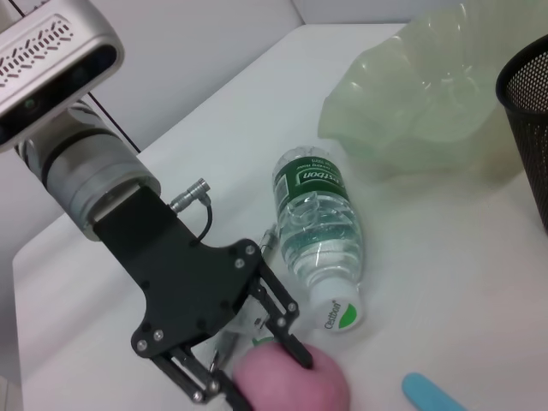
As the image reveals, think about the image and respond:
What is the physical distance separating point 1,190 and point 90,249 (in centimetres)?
21.9

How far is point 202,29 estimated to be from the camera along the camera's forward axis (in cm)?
82.7

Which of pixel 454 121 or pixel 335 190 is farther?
pixel 454 121

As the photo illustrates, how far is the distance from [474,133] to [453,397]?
166 millimetres

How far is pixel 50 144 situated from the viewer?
32.1 cm

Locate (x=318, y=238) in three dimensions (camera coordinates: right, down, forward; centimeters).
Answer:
(2.7, 2.1, 35.4)

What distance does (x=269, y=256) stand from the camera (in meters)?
0.45

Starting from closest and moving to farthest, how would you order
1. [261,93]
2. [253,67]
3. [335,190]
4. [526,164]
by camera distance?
[526,164]
[335,190]
[261,93]
[253,67]

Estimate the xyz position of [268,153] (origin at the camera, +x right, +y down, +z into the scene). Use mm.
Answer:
(-13, -62, 598)

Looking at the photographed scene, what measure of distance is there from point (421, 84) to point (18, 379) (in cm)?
78.1

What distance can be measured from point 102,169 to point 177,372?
12.7 centimetres

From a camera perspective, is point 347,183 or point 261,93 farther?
point 261,93

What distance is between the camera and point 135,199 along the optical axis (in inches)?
12.65

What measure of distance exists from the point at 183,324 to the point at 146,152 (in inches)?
22.59

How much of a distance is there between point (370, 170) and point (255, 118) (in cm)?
26.9

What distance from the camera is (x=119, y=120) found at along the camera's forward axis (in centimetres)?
83.4

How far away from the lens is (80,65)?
242 millimetres

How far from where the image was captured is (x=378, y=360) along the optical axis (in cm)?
31.5

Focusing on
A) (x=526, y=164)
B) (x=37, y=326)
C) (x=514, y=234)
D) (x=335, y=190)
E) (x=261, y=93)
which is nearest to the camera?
(x=526, y=164)

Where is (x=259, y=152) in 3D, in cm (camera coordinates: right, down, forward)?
(-2.4, -6.4, 61.2)

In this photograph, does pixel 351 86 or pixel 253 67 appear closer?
pixel 351 86

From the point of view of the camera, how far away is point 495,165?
388 millimetres

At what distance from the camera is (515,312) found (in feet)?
0.96
